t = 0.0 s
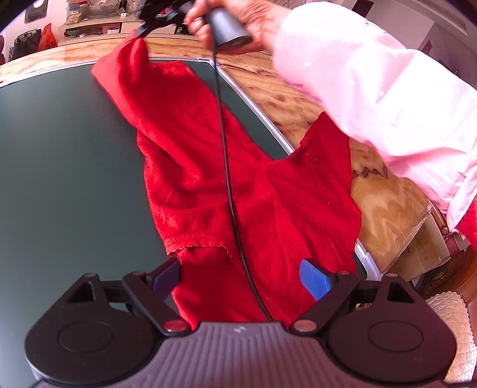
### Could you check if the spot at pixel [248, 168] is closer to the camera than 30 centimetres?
Yes

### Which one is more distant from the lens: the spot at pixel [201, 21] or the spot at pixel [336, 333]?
The spot at pixel [201, 21]

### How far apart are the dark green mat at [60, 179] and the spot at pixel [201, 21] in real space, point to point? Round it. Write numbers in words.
Twenty-four centimetres

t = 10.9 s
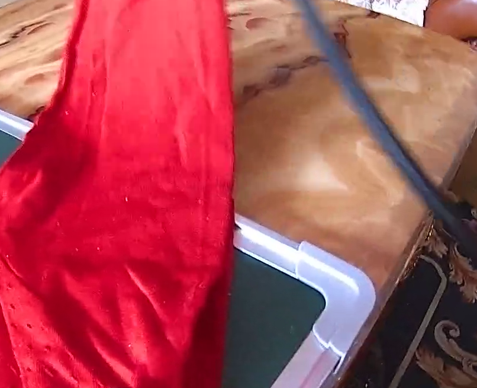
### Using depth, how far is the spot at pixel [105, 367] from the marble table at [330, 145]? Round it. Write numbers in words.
Twenty-three centimetres

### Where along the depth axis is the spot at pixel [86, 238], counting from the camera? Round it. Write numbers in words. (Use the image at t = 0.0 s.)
Fifteen centimetres

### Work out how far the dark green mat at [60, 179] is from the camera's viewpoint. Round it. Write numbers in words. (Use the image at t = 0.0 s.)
Seventeen centimetres

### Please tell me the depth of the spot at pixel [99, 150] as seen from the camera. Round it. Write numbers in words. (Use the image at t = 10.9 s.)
Twenty-five centimetres

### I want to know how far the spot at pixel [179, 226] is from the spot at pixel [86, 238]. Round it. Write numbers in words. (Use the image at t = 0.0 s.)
Eight centimetres

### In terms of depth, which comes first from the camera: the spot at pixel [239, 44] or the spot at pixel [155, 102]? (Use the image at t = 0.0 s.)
The spot at pixel [239, 44]

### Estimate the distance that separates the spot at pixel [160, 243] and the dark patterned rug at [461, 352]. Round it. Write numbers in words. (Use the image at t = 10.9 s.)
Seventy-one centimetres

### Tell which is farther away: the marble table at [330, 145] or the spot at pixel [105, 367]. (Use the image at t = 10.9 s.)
The marble table at [330, 145]

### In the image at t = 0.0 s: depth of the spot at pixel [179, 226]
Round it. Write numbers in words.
Eighteen centimetres

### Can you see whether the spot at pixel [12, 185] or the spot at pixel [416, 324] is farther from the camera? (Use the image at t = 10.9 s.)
The spot at pixel [416, 324]

